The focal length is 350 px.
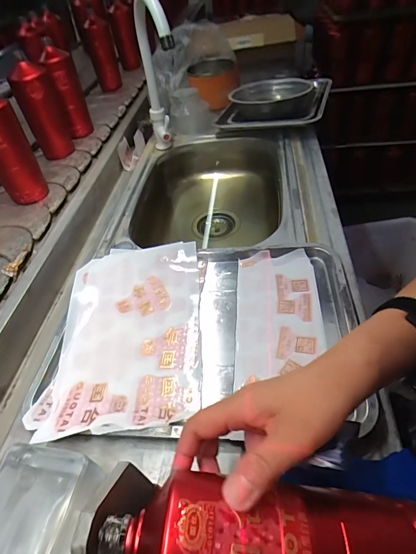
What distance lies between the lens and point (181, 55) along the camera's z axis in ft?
3.034

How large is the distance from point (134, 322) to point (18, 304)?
16.4 cm

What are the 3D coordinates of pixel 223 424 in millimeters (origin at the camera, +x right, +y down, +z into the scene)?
(11, 105, 248)

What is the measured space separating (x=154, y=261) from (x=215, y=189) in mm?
352

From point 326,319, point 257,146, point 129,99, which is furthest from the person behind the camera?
point 129,99

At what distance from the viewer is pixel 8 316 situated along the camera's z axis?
1.536 ft

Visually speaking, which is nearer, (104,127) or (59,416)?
(59,416)

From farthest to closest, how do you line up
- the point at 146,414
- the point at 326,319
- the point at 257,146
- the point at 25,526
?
the point at 257,146 > the point at 326,319 > the point at 146,414 > the point at 25,526

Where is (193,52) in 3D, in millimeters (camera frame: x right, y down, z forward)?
(-43, -645, 996)

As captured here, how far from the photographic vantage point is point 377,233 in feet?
4.093

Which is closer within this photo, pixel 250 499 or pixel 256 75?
pixel 250 499

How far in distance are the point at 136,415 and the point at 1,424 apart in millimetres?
198

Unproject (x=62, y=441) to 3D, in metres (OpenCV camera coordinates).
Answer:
(-0.152, 0.172, 0.361)

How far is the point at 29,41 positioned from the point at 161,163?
0.642 meters

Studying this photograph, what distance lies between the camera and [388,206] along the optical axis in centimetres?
178.0

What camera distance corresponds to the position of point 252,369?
406 mm

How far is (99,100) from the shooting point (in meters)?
1.063

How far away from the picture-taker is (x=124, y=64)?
1280 millimetres

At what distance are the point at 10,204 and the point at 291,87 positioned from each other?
0.762 metres

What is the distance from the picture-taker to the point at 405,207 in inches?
69.55

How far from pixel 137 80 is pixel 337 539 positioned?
1241 millimetres

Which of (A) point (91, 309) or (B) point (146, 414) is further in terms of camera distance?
(A) point (91, 309)

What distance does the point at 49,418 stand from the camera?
38.5 centimetres
